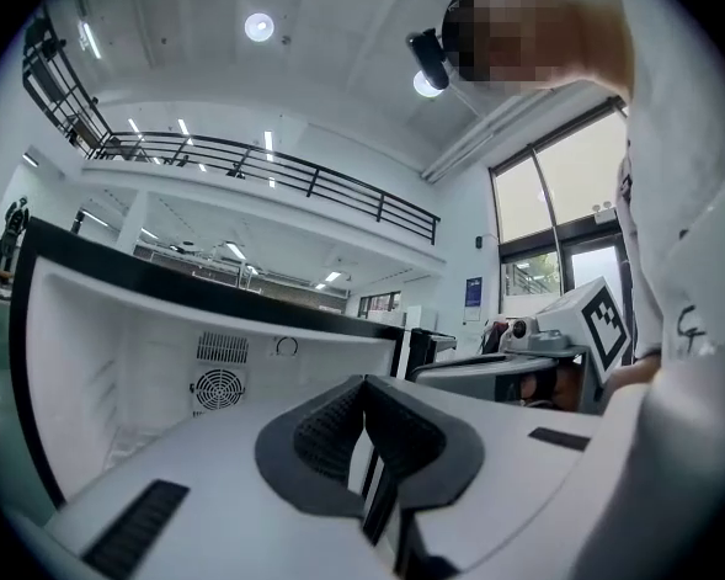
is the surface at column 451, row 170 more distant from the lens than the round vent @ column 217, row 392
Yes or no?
Yes

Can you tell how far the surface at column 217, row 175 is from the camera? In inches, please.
About 73.1 in

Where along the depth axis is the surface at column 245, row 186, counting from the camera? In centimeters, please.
About 200.5 cm

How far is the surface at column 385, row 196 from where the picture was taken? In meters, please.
About 3.040 m

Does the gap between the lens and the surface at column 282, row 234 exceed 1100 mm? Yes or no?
Yes

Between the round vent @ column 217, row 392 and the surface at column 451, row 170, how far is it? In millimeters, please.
About 4425 mm

